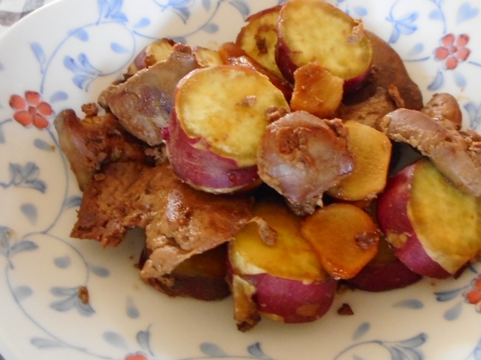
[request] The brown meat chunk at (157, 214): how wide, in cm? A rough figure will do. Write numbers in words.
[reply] four centimetres
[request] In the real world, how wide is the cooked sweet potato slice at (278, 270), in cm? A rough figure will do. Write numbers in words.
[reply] four centimetres
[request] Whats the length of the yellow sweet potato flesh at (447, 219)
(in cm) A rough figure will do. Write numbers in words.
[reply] four centimetres
